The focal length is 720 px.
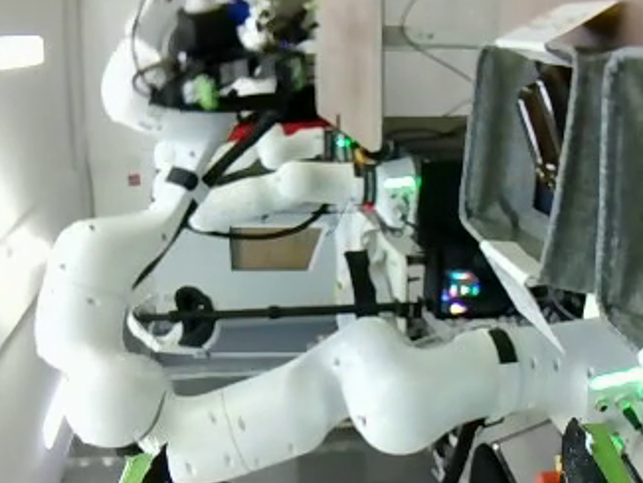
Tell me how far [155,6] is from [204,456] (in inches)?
20.31

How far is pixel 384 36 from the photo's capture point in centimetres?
184.5

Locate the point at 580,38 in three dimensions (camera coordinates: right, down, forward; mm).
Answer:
(270, -216, 708)

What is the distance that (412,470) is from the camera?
443.1cm

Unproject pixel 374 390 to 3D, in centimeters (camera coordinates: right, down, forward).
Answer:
(6.1, 17.0, 81.1)

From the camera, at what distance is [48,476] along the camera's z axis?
12.949 feet

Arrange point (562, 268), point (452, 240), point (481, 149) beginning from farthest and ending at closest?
point (452, 240)
point (481, 149)
point (562, 268)

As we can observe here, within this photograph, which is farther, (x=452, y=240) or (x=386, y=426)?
(x=452, y=240)

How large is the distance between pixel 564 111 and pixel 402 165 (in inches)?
47.78

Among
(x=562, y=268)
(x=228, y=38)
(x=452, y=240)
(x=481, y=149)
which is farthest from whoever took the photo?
(x=452, y=240)

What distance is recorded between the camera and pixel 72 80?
5.144m

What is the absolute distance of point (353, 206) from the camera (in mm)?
2140

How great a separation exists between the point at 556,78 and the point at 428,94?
132.3 centimetres

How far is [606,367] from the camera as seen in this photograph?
84.9 cm

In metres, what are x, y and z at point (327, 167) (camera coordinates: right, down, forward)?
(0.016, -0.209, 2.023)

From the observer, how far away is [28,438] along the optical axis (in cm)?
378.6

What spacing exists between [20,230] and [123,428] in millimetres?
3541

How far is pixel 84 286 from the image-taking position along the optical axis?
30.79 inches

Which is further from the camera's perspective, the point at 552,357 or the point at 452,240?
the point at 452,240

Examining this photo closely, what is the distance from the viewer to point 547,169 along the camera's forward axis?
2.526ft

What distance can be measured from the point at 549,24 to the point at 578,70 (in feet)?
0.493

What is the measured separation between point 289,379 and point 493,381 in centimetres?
24.6
